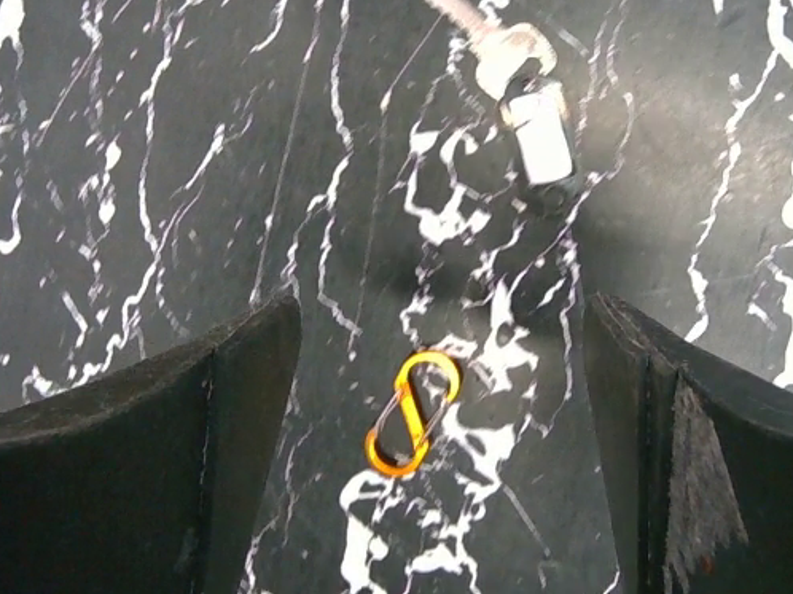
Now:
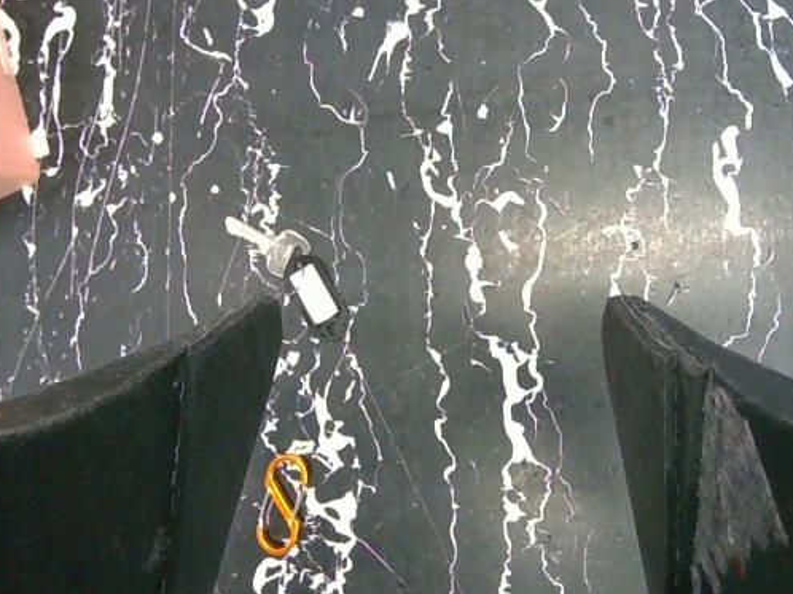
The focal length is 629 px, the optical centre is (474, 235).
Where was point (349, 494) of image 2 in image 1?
[508, 428]
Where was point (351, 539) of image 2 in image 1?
[493, 483]
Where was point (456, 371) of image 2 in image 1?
[721, 314]
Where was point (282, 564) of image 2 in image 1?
[387, 484]
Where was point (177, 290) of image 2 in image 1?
[322, 68]
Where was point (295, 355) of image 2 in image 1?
[482, 219]
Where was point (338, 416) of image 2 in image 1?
[523, 321]
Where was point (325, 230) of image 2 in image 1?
[585, 43]
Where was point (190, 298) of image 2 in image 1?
[339, 85]
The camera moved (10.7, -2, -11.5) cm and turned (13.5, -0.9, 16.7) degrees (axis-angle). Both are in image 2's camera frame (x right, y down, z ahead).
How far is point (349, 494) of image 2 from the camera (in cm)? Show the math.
Match in image 1: (508, 428)
Lens distortion: small
Without the rotation = (508, 428) rotated by (-13.5, 0.9, -16.7) degrees = (605, 582)
Disparity in x = 605 − 349 = 256 px
Pixels from centre = 605 − 474 = 131 px
Depth = (focal length × move right − pixels from centre × move ahead) ÷ disparity = (629 × 10.7 − 131 × (-11.5)) ÷ 256 = (6730.3 − (-1506.5)) ÷ 256 = 8236.8 ÷ 256 = 32.2 cm
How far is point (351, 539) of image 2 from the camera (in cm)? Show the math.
Match in image 1: (493, 483)
Lens distortion: small
Without the rotation = (493, 483) rotated by (-13.5, 0.9, -16.7) degrees = (609, 653)
Disparity in x = 609 − 351 = 258 px
Pixels from centre = 609 − 474 = 135 px
Depth = (focal length × move right − pixels from centre × move ahead) ÷ disparity = (629 × 10.7 − 135 × (-11.5)) ÷ 258 = (6730.3 − (-1552.5)) ÷ 258 = 8282.8 ÷ 258 = 32.1 cm
